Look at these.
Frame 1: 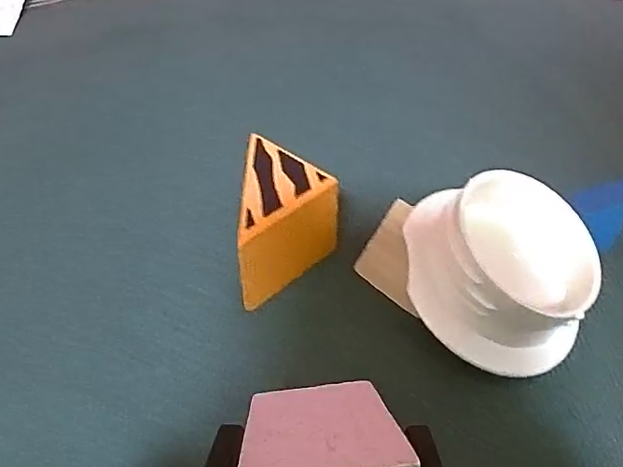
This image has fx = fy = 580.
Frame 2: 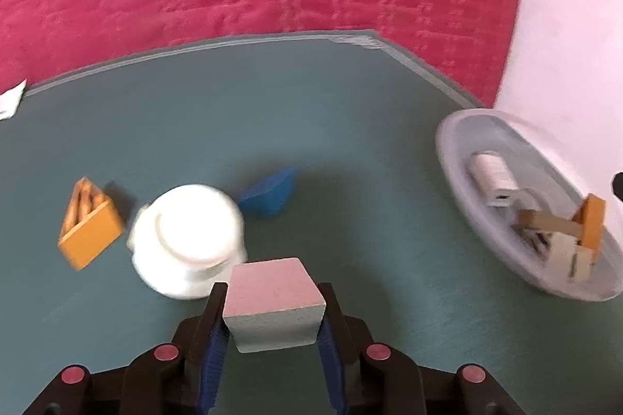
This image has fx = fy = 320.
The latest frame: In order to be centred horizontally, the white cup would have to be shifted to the right.
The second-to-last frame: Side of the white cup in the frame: right.
